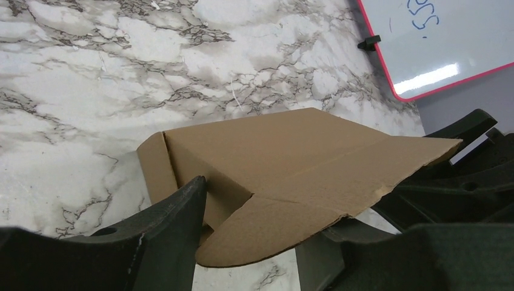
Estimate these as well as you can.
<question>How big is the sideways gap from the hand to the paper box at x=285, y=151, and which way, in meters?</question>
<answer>0.024 meters right.</answer>
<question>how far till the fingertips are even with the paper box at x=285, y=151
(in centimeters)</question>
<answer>2.6 centimeters.</answer>
